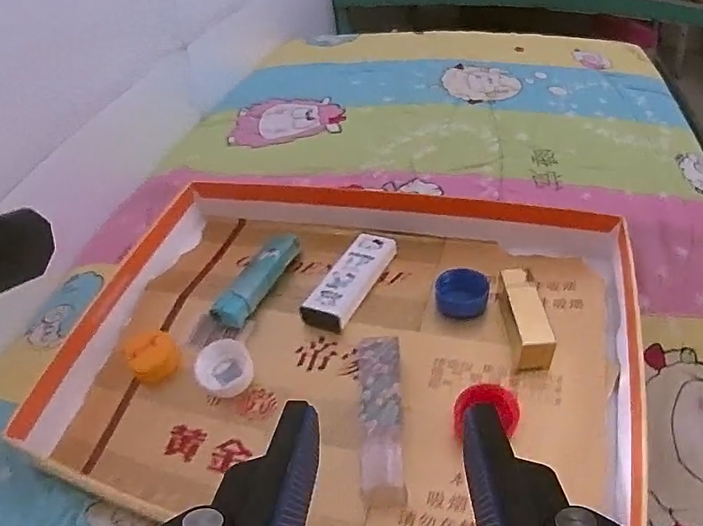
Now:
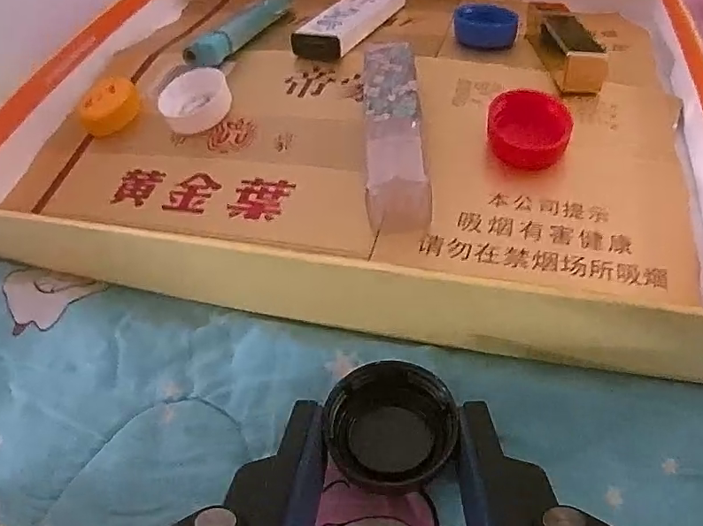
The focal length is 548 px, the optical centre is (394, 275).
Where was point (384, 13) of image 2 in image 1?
[377, 272]
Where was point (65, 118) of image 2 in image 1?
[111, 352]
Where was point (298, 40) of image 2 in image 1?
[306, 312]
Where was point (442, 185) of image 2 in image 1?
[417, 466]
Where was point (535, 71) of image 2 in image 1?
[498, 344]
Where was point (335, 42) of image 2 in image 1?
[336, 320]
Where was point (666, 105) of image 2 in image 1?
[604, 373]
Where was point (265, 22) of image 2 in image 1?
[276, 274]
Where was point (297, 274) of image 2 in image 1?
out of view
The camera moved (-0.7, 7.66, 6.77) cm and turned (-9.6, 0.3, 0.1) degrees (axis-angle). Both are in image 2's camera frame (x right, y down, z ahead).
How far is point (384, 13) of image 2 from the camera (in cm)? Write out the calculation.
Same point in image 1: (377, 272)
Lens distortion: too large to triangulate
Estimated depth ≈ 25.3 cm
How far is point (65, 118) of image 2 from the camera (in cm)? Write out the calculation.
Same point in image 1: (111, 352)
Lens distortion: too large to triangulate
Estimated depth ≈ 23.3 cm
